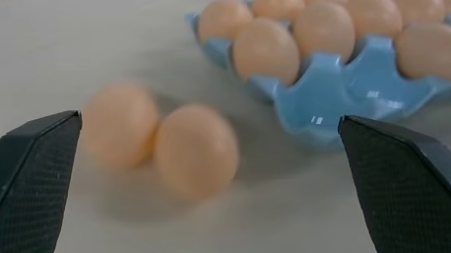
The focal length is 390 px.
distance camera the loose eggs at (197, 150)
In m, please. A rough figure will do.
0.17
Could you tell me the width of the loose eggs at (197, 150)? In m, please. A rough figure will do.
0.04
